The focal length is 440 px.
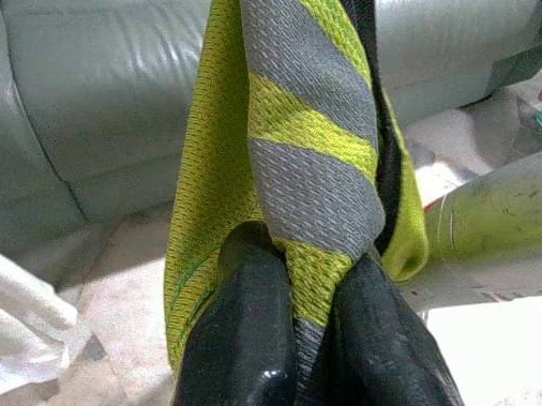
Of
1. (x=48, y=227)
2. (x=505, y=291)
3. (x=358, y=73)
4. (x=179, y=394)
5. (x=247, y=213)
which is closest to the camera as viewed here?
(x=179, y=394)

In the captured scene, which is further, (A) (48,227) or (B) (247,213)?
(A) (48,227)

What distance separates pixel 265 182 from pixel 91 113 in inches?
23.57

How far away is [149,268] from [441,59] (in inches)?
28.77

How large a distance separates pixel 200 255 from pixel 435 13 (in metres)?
0.864

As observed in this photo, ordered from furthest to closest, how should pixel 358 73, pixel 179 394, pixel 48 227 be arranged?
1. pixel 48 227
2. pixel 358 73
3. pixel 179 394

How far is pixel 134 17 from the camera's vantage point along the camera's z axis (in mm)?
676

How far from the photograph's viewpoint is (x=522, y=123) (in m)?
1.256

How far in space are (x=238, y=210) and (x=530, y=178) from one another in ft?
0.772

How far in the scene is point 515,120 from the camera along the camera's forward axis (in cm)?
126.2

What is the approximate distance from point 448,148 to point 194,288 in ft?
3.906

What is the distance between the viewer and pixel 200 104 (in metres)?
0.113

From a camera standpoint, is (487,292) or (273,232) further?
(487,292)

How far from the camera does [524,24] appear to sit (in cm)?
94.9

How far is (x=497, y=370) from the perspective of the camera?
0.806 metres

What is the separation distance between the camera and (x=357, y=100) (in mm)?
82

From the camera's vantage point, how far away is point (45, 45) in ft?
2.051

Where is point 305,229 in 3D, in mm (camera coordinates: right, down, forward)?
(5, 4, 69)

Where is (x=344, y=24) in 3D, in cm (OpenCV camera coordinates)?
(1.4, -3.5, 8.6)

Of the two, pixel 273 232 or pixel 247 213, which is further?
pixel 247 213

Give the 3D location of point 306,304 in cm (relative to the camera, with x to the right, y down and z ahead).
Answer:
(0.5, 1.5, 6.5)

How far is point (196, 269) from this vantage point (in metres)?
0.112
